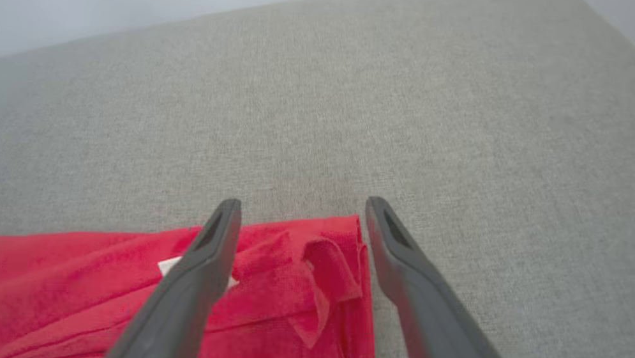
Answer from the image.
The range from the camera to the spot at (x=71, y=332) is 6.3 inches.
In this image, the depth of the spot at (x=304, y=75) is roughly 10.5 inches.
From the lens, the spot at (x=231, y=141) is about 9.1 inches away.
Measured from the camera, the spot at (x=140, y=12) is 19.9 inches away.
From the lens, the spot at (x=500, y=151) is about 8.3 inches away.
From the viewpoint of this photo, the spot at (x=0, y=121) is 10.8 inches away.
The camera sees the spot at (x=41, y=24) at a depth of 19.6 inches.
The segment joining the spot at (x=231, y=141) and the spot at (x=304, y=75) has a length of 3.4 inches.
